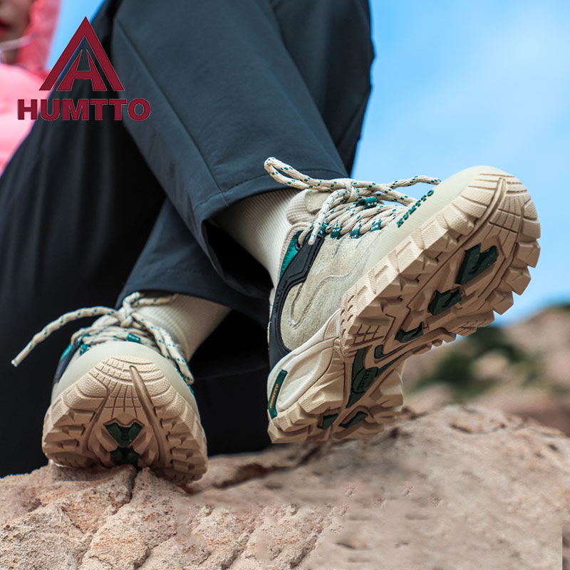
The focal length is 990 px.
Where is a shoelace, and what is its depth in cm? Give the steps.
Location: (117, 330)
Opposite edges: (33, 335), (172, 337)
Apparent size = √((172 − 33)² + (337 − 335)²) = 139 px
True size ≈ 10.7 cm
Depth = focal length × true size / apparent size = 990 × 10.7 / 139 = 76.2 cm
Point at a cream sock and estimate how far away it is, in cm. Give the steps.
Location: (260, 226)
Opposite edges: (256, 196), (273, 286)
Apparent size = √((273 − 256)² + (286 − 196)²) = 92 px
True size ≈ 7.0 cm
Depth = focal length × true size / apparent size = 990 × 7.0 / 92 = 75.3 cm
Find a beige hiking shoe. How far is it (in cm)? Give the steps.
Location: (385, 288)
Opposite edges: (269, 402), (504, 173)
Apparent size = √((504 − 269)² + (402 − 173)²) = 328 px
True size ≈ 21.7 cm
Depth = focal length × true size / apparent size = 990 × 21.7 / 328 = 65.5 cm
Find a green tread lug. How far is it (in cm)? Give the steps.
Location: (365, 374)
Opposite edges: (346, 407), (381, 345)
Apparent size = √((381 − 346)² + (407 − 345)²) = 71 px
True size ≈ 4.8 cm
Depth = focal length × true size / apparent size = 990 × 4.8 / 71 = 66.9 cm
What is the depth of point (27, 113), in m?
1.087
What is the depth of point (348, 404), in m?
0.686
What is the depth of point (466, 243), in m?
0.605
